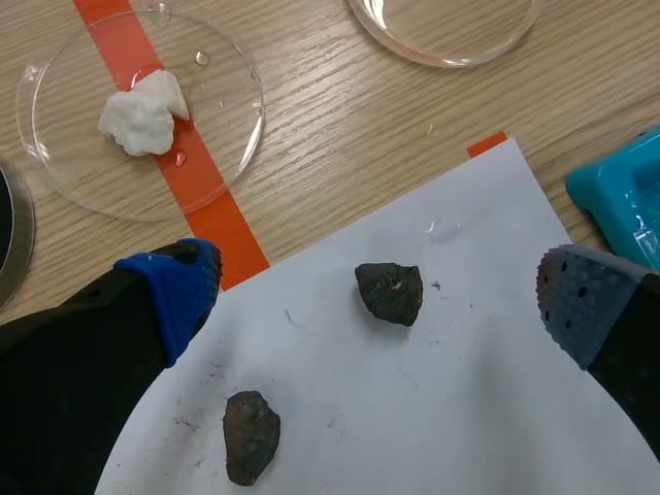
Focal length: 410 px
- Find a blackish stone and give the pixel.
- (391, 292)
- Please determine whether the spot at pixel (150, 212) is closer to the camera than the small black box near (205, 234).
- I can't tell, because I don't see any small black box.
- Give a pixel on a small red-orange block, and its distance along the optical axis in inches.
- I'd need a view that shows the small red-orange block, and this one doesn't.
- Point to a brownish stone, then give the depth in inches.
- (251, 435), 5.2 inches
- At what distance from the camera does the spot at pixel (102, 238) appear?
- Roughly 6.1 inches.
